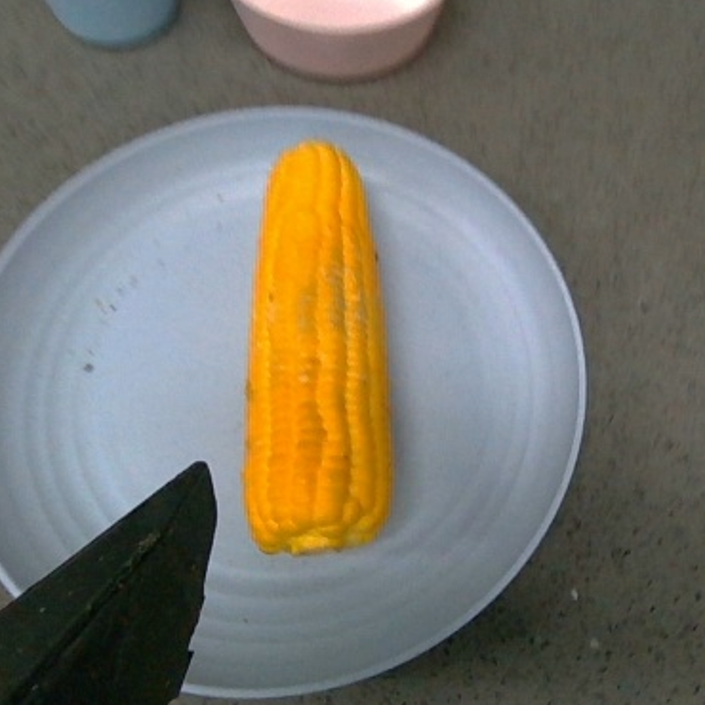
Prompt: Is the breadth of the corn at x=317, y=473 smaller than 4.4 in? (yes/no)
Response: yes

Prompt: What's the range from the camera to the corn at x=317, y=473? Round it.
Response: roughly 24 cm

